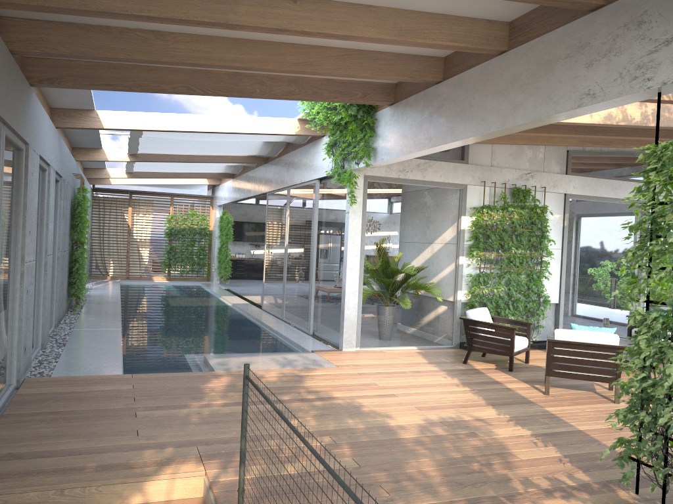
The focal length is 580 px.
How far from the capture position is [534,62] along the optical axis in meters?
4.87

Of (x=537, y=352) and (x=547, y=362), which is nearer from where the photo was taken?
(x=547, y=362)

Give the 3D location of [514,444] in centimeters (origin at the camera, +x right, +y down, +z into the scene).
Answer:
(149, 161, 486)

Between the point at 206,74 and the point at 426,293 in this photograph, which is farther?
the point at 426,293

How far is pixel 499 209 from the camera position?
9.41 m

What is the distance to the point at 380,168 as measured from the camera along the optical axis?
8830mm

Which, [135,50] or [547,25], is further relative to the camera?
[135,50]

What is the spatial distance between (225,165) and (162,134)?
495cm

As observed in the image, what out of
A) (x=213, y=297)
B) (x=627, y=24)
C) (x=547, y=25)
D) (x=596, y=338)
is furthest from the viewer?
(x=213, y=297)

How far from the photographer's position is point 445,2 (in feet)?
15.6

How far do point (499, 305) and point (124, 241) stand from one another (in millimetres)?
15279

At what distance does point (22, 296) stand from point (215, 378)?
219 centimetres

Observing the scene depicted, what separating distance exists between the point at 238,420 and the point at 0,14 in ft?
13.0

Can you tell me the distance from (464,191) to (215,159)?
640 centimetres

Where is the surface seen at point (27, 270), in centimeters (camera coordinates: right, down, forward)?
(-328, 19, 619)

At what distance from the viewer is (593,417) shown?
19.0 ft

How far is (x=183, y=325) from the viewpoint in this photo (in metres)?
11.0

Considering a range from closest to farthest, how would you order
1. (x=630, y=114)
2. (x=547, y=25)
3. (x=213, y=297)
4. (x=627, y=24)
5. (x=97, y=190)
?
(x=627, y=24), (x=547, y=25), (x=630, y=114), (x=213, y=297), (x=97, y=190)

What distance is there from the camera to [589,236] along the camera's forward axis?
1035 centimetres

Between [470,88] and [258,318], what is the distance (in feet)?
24.7

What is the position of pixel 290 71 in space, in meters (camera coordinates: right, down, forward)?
(-0.46, -1.79, 5.77)

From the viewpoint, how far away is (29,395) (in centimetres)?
562

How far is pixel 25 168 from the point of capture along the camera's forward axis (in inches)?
233
